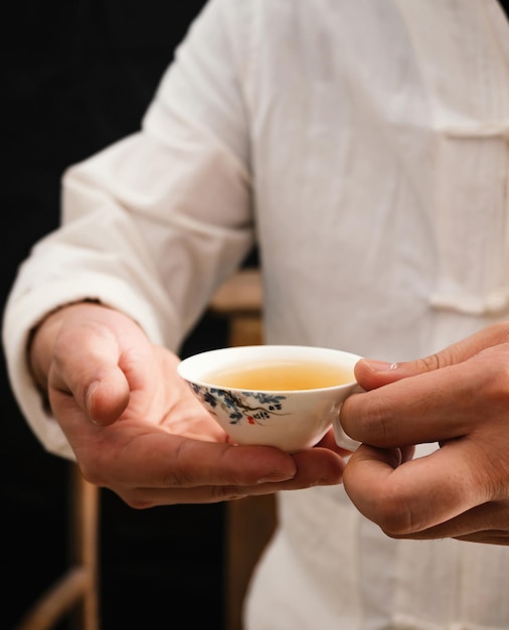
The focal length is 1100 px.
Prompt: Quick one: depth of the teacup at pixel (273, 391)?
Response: It's about 48.4 cm away.

